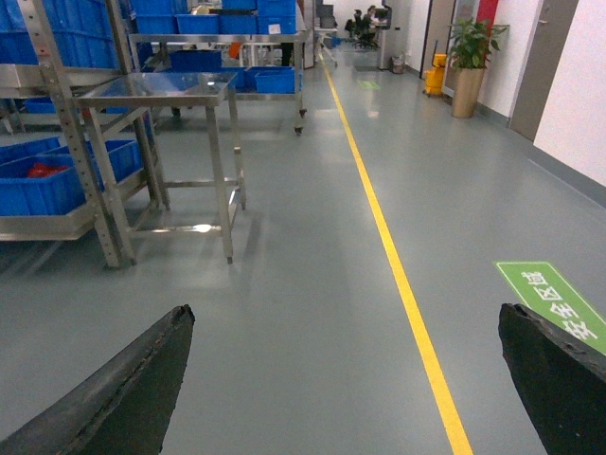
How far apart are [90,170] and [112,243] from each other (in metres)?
0.353

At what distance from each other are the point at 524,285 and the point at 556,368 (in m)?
1.899

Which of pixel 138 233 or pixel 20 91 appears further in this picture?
pixel 138 233

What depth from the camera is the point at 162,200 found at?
90.57 inches

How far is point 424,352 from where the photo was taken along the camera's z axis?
4.564 feet

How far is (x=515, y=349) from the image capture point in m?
0.094

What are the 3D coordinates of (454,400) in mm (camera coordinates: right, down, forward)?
(466, 527, 1218)

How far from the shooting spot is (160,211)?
2343mm

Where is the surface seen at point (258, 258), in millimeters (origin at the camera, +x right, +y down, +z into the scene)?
(-258, 109, 1908)

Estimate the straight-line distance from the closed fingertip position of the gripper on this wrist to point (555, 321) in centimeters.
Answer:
176.6

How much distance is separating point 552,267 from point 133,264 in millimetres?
2042

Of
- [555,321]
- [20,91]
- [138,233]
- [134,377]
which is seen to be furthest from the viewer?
[138,233]

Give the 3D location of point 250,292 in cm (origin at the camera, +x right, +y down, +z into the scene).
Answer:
(-26.0, 24.6, 167.6)

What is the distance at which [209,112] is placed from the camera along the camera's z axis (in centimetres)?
145.0

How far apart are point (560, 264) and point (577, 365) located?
7.074ft

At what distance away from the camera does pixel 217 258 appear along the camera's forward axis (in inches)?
75.05

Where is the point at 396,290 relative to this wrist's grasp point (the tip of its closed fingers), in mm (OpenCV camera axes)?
(376, 218, 1593)

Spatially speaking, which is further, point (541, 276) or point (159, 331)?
point (541, 276)

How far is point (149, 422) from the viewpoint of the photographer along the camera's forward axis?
0.257 feet

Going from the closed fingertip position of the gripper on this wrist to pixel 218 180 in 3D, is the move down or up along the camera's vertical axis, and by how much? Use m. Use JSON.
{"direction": "up", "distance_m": 0.260}

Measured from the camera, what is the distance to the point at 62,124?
1.433 m

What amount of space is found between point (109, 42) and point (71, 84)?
58.7cm

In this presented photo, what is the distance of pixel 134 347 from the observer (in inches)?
3.17

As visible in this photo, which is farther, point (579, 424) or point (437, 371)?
point (437, 371)

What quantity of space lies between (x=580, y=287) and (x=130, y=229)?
6.805ft

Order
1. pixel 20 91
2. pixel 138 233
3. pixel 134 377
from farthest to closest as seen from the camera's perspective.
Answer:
1. pixel 138 233
2. pixel 20 91
3. pixel 134 377

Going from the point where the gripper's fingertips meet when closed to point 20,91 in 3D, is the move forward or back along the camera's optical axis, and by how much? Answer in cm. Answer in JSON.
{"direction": "forward", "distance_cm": 115.7}
